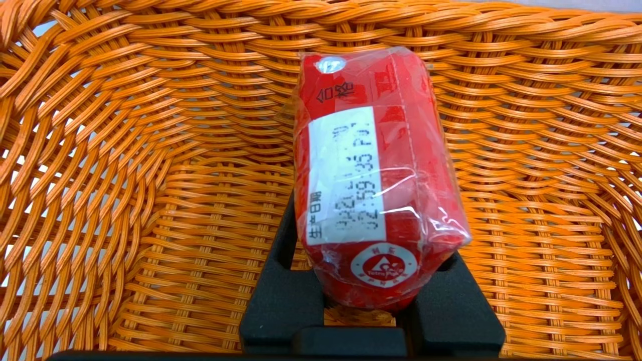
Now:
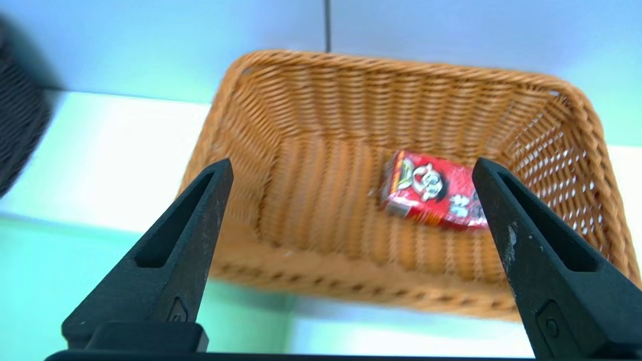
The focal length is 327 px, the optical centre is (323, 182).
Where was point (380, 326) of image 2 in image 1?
out of view
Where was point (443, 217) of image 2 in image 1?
out of view
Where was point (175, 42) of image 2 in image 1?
out of view
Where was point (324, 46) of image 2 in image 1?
out of view
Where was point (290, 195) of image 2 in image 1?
[182, 287]
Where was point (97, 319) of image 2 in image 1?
on the gripper
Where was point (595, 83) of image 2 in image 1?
out of view
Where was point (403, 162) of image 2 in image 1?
hidden
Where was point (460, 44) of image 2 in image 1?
out of view
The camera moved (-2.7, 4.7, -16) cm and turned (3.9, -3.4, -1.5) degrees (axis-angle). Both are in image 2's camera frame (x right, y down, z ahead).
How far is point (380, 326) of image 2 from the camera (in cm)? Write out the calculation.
Match in image 1: out of view, so can't triangulate
Estimated depth ≈ 26.4 cm
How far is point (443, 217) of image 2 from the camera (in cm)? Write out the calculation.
Match in image 1: out of view, so can't triangulate
Estimated depth ≈ 26.2 cm
